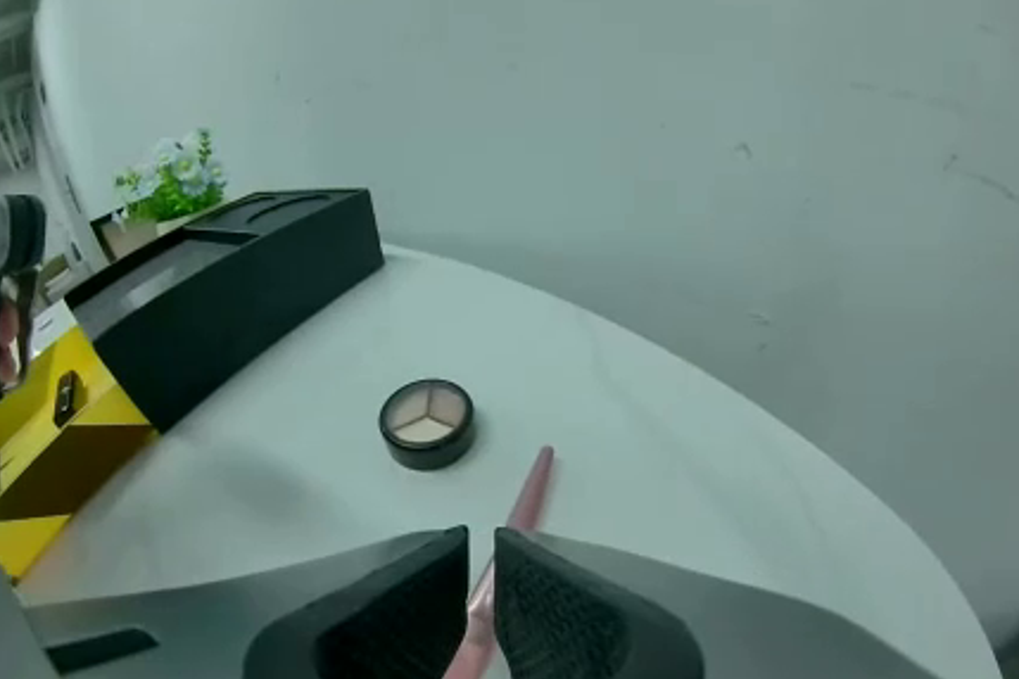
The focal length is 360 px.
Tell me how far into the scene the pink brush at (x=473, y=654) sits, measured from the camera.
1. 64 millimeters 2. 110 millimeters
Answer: 2.
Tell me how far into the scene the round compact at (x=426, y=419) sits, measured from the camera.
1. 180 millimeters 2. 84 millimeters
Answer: 1.
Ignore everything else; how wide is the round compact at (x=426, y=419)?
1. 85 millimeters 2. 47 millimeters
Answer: 2.
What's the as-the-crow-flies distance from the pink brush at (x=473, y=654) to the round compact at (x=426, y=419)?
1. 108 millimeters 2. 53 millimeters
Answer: 1.
